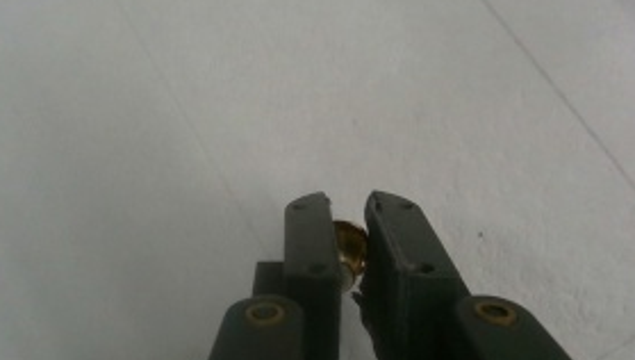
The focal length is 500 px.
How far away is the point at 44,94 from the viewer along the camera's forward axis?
0.151 metres

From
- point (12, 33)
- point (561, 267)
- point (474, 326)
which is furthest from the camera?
point (12, 33)

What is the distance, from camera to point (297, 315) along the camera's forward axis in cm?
7.1

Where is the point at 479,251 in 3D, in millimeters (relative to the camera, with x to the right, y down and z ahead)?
(43, 19, 131)

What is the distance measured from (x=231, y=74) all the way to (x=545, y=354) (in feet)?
0.377

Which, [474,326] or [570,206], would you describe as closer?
[474,326]

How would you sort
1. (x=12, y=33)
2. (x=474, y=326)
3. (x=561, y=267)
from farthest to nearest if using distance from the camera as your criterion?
(x=12, y=33) > (x=561, y=267) > (x=474, y=326)

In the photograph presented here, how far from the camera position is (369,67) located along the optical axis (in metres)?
0.146

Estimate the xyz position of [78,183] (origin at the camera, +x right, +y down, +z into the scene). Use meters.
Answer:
(-0.070, 0.001, 0.143)

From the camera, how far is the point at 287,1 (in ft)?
0.501

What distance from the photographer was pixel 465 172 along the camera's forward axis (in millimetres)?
137

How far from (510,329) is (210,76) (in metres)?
0.112

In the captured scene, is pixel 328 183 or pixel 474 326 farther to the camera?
pixel 328 183

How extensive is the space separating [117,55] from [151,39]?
1.2 centimetres

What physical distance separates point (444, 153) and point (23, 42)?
0.440 ft

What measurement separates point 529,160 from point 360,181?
4.6 cm

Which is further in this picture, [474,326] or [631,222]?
[631,222]

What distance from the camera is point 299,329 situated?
6.8cm

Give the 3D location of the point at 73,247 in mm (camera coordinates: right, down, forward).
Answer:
(-70, 19, 139)

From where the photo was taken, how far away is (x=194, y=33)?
0.152 meters

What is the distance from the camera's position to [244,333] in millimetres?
66

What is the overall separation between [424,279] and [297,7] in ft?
0.342

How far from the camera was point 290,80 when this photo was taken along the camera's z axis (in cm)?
14.6
